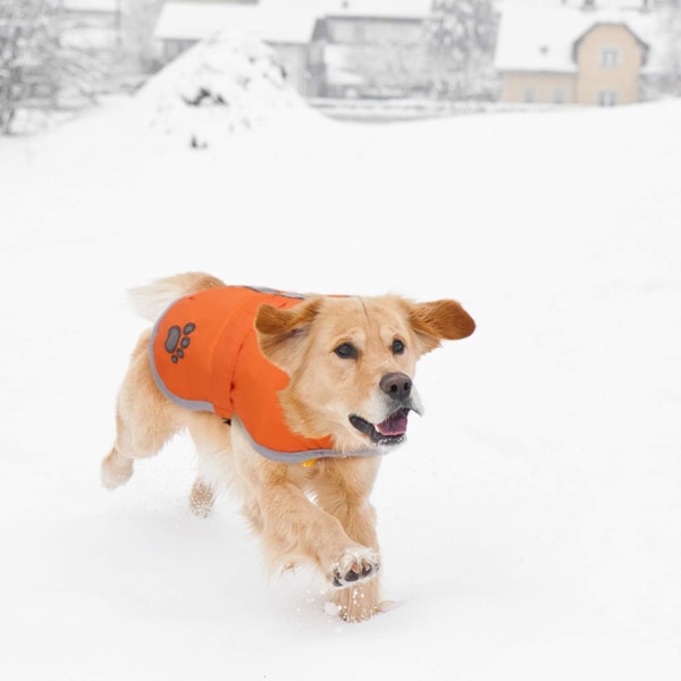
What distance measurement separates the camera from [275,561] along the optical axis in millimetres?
3459

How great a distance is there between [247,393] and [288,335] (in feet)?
1.03

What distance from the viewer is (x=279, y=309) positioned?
3527 millimetres

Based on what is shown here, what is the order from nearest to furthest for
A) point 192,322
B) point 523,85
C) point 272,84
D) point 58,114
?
point 192,322 → point 272,84 → point 58,114 → point 523,85

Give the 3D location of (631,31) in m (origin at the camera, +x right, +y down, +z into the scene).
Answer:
(11.22, -11.92, 36.09)

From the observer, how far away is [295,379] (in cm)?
348

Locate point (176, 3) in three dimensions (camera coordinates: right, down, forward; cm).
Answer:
(-715, -1467, 4084)

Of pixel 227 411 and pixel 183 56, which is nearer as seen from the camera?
pixel 227 411

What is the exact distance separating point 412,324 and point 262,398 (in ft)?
2.11

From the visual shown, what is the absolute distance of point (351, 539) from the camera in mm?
3449

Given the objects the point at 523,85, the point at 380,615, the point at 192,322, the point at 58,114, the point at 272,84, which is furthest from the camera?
the point at 523,85

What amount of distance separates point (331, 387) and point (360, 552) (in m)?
0.58

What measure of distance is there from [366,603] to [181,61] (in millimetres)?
14182

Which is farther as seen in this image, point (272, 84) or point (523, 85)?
point (523, 85)

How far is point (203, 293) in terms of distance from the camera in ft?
14.0

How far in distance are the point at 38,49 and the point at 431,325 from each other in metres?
15.5

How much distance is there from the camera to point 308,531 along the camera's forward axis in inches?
130

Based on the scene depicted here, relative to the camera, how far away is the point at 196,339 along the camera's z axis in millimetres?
3967

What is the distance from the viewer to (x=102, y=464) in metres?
4.77

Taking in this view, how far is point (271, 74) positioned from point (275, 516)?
43.1 feet

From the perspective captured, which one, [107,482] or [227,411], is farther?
[107,482]

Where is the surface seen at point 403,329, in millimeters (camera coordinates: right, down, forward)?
(232, -40, 3449)

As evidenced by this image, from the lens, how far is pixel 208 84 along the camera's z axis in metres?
14.8
